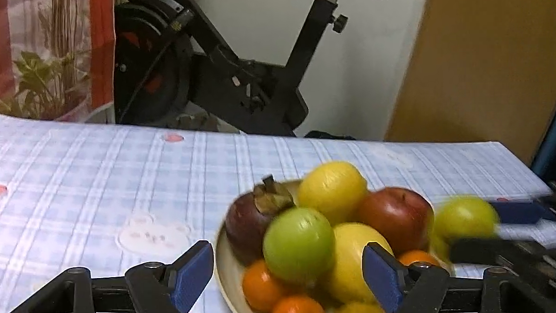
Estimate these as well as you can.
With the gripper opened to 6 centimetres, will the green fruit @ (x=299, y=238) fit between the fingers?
yes
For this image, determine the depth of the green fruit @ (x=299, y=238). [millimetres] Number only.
199
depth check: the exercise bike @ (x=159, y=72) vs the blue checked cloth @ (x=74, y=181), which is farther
exercise bike
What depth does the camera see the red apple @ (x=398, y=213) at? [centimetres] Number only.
26.0
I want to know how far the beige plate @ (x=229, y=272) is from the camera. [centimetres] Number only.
23.6
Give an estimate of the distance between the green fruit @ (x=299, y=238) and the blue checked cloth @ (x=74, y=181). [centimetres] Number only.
25.0
